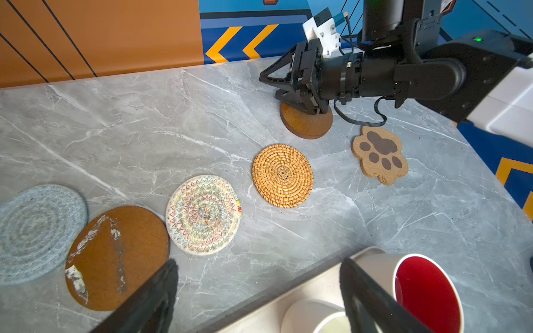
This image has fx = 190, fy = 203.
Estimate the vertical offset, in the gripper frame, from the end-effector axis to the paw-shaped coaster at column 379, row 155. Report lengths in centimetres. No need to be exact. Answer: down: 7 centimetres
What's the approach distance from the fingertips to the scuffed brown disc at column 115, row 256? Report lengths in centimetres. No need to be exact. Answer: 10 centimetres
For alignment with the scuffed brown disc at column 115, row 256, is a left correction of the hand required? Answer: yes
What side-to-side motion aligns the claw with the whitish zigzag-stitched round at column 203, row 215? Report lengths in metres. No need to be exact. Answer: left: 0.08 metres
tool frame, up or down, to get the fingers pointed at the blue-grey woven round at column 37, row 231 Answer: down
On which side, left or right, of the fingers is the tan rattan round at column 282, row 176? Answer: right
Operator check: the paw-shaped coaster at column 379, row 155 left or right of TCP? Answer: right
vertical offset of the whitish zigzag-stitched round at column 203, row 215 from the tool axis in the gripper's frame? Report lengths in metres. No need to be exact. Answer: down: 0.10 metres
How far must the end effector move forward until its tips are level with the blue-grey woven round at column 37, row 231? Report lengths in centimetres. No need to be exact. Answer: 11 centimetres
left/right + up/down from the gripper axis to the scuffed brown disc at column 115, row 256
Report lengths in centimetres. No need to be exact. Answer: left: 17 centimetres and down: 11 centimetres
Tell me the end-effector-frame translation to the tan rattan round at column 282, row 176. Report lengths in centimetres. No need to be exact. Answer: right: 4 centimetres, down: 7 centimetres and forward: 21 centimetres
